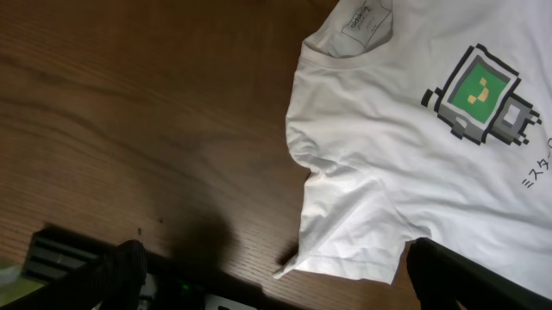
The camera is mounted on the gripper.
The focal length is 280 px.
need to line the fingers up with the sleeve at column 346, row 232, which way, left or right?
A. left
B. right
B.
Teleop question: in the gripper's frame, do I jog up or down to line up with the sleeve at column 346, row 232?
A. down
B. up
A.
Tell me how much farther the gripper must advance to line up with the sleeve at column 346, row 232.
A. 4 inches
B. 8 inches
B.
